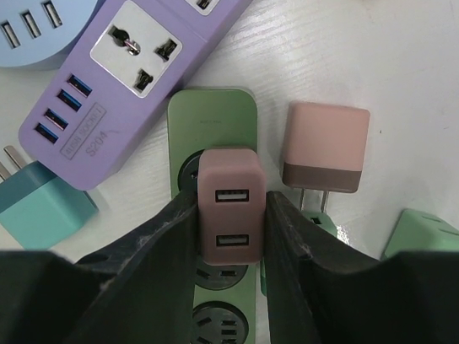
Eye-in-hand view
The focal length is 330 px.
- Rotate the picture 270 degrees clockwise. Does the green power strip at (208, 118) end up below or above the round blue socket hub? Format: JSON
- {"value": "above"}
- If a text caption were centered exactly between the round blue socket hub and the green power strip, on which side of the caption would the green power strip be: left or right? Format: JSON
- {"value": "right"}
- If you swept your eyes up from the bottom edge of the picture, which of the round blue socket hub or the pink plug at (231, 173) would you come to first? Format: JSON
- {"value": "the pink plug"}
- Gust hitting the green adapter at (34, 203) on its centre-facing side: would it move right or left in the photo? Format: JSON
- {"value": "left"}
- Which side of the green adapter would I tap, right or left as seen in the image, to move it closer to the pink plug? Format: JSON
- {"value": "left"}
